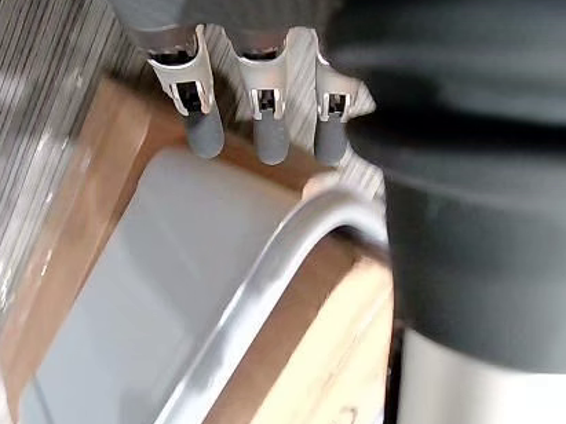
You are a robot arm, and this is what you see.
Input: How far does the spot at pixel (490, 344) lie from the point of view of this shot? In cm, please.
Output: 5.9 cm from the camera.
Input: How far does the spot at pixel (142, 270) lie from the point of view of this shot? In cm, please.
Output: 41.0 cm from the camera.
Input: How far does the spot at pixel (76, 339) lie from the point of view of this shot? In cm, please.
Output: 45.9 cm from the camera.
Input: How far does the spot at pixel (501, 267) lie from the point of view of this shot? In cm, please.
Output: 5.5 cm from the camera.
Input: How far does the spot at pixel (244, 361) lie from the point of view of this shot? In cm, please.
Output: 35.1 cm from the camera.
